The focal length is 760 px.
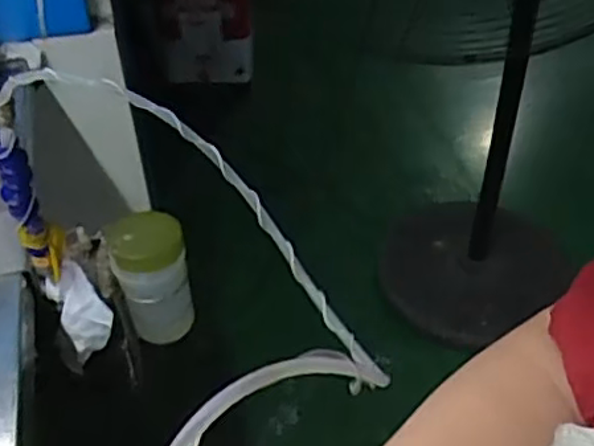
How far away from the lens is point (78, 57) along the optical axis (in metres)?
1.029

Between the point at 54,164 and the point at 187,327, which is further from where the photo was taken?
the point at 54,164

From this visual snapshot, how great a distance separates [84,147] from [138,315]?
1.228ft

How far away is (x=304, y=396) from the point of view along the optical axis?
4.542 feet

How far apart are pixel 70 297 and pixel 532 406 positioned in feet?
1.696

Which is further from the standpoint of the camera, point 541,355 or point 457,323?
point 457,323

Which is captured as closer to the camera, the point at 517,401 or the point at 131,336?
the point at 517,401

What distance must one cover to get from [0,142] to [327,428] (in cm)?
95.0

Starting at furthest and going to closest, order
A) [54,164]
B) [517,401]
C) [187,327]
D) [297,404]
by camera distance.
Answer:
[297,404] > [54,164] > [187,327] > [517,401]

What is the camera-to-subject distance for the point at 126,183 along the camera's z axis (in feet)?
3.856

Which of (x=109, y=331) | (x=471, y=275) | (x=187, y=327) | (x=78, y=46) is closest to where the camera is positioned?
(x=109, y=331)

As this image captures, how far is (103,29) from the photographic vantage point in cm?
101.1

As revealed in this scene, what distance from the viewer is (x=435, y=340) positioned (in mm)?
1419

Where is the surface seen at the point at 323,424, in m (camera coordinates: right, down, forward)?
(0.049, 0.369, 1.399)

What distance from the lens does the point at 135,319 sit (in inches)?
32.51

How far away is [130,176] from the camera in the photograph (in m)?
1.169

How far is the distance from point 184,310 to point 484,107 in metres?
1.638

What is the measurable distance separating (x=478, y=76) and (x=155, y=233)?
5.165 ft

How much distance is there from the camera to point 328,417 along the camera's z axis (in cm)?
140.0

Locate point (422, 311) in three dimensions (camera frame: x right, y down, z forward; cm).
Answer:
(24.6, 17.3, 148.0)

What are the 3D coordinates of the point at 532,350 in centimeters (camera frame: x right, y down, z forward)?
(11.3, 6.1, 36.1)

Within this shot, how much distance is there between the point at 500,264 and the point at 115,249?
3.371ft

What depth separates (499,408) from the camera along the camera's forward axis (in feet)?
1.099
